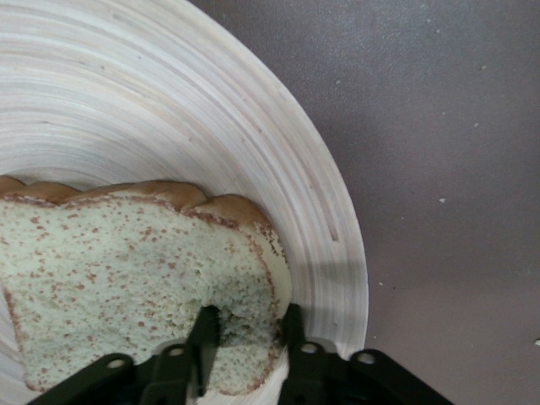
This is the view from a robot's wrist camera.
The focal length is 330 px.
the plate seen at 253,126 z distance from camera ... 5.5 inches.
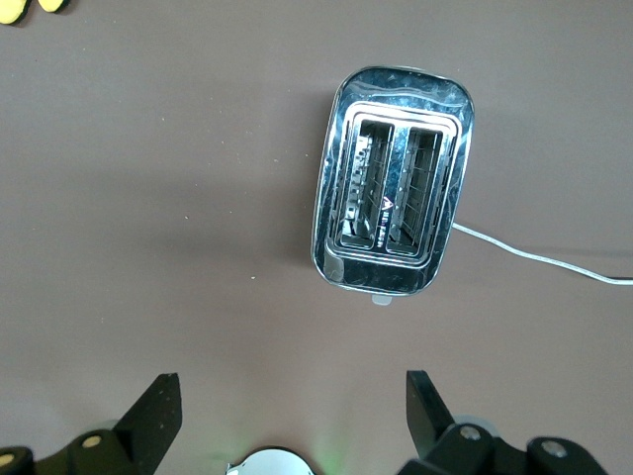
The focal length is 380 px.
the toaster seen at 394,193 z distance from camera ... 16.5 inches.
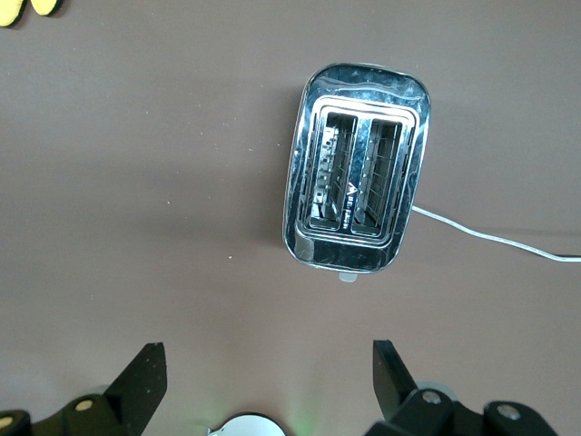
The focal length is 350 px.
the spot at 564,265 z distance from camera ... 24.3 inches.
